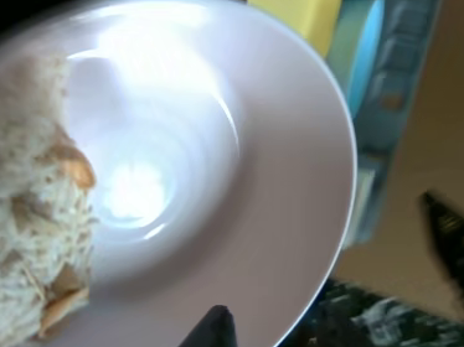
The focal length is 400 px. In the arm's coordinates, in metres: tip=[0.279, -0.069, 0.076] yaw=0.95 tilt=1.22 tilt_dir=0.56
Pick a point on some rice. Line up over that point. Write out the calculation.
Rice: pixel (13, 200)
Going straight down, the gripper lands at: (52, 238)
Offset right in the image ≈ -0.002 m
Offset up in the image ≈ 0.018 m
Image right, in the arm's axes = (cos(yaw), sin(yaw)) = (cos(0.95), sin(0.95)) = (0.582, 0.813)
Image up, in the arm's axes = (-sin(yaw), cos(yaw)) = (-0.813, 0.582)
Move = offset right * image right + offset up * image up = -0.002 * (0.582, 0.813) + 0.018 * (-0.813, 0.582) = (-0.016, 0.009) m
Target = tip + move = (0.279, -0.069) + (-0.016, 0.009) = (0.263, -0.060) m
Distance to move = sqrt((-0.016)^2 + 0.009^2) = 0.018 m
Lined up before moving (within 0.02 m)? 0.018 < 0.02, so yes
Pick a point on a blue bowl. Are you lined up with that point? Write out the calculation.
Blue bowl: pixel (357, 31)
Going straight down, the gripper lands at: (52, 238)
Offset right in the image ≈ 0.282 m
Offset up in the image ≈ -0.065 m (measured in the arm's xy plane; from this camera angle, the point appears above the landing spot)
Image right, in the arm's axes = (cos(yaw), sin(yaw)) = (cos(0.95), sin(0.95)) = (0.582, 0.813)
Image up, in the arm's axes = (-sin(yaw), cos(yaw)) = (-0.813, 0.582)
Move = offset right * image right + offset up * image up = 0.282 * (0.582, 0.813) + (-0.065) * (-0.813, 0.582) = (0.217, 0.191) m
Target = tip + move = (0.279, -0.069) + (0.217, 0.191) = (0.496, 0.122) m
Distance to move = sqrt(0.217^2 + 0.191^2) = 0.289 m
Lined up (within 0.02 m)? 0.289 >= 0.02, so no
